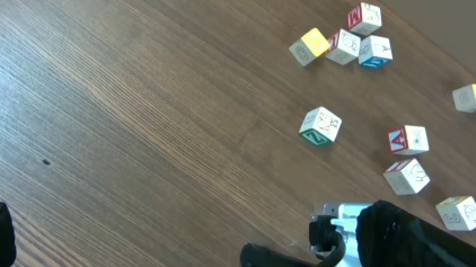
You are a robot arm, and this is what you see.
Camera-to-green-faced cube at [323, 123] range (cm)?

That's 40.5 centimeters.

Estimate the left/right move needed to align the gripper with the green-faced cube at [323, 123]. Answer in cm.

Should be 14.5 centimeters to the right.

